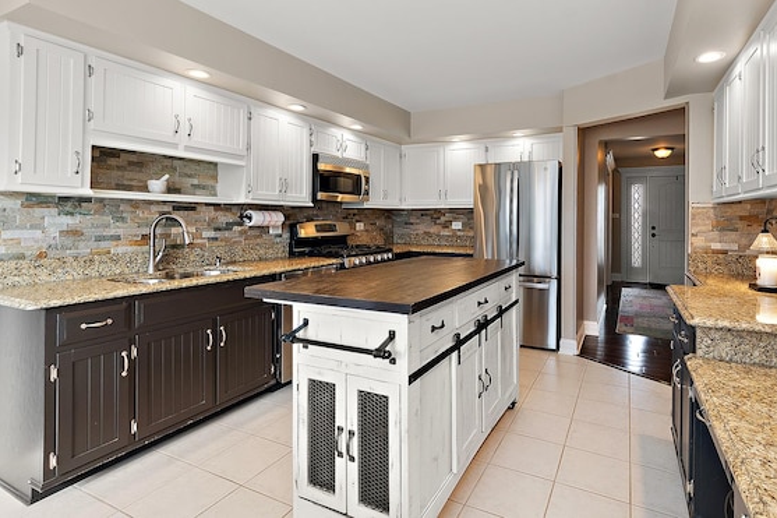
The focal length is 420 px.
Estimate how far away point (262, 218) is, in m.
3.657
